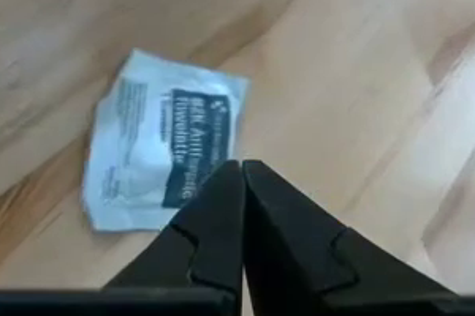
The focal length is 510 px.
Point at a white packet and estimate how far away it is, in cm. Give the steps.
Location: (157, 138)
Edges: (143, 230), (180, 61)
Size in pixels = sqrt((180 - 143)**2 + (230 - 61)**2) = 173 px
Actual size ~ 5.2 cm
Distance from the camera = focal length * actual size / size in pixels = 510 * 5.2 / 173 = 15.3 cm
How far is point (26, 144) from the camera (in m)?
0.132
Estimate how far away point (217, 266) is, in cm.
6.2
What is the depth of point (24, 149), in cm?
13.1
